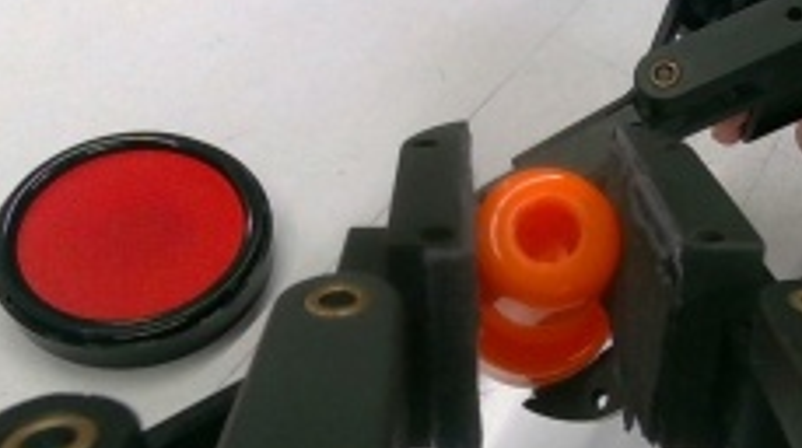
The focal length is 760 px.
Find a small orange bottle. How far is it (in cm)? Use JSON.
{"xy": [544, 218], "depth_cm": 10.4}
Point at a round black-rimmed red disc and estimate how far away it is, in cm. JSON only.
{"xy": [127, 243], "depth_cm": 19.3}
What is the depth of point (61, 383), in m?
0.181
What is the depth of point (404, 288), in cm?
8.3
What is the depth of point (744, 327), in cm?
8.2
